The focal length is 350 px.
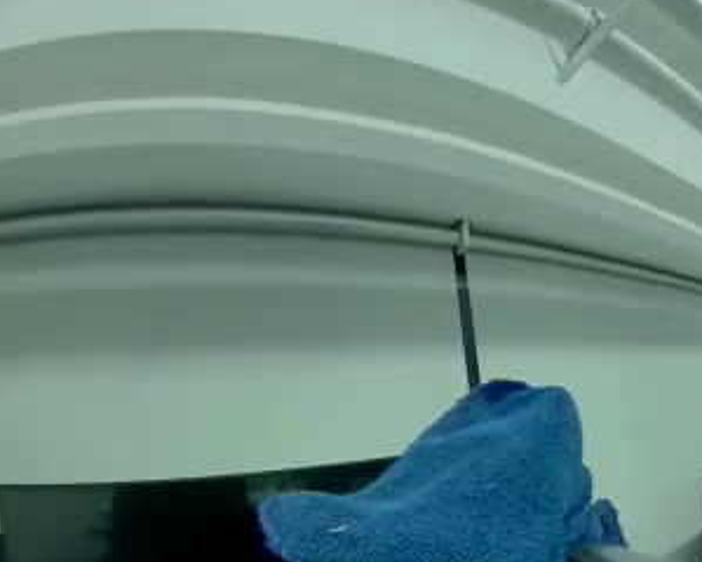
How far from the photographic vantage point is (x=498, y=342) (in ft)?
2.935

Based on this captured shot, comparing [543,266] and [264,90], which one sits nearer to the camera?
[264,90]

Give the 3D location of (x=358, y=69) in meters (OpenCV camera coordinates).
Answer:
(-0.014, -0.488, 0.837)

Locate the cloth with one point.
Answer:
[473, 502]

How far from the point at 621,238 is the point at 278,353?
108.6cm

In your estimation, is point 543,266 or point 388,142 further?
point 543,266

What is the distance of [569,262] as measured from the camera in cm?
102.6

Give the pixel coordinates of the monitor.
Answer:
[109, 551]

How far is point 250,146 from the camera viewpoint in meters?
0.790

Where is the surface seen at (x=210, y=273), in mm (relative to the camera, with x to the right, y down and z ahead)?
(-328, -23, 894)

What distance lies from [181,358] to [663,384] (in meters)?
1.481

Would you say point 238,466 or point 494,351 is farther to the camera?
point 494,351

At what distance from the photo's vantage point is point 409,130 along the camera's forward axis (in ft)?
2.853

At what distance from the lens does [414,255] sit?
980 mm

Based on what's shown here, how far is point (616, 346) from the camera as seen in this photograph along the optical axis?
937 millimetres

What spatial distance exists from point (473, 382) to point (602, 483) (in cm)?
52.3

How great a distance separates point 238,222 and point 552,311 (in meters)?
0.898

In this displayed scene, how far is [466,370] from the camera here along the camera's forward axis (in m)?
0.853

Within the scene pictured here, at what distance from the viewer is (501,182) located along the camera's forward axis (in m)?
0.847
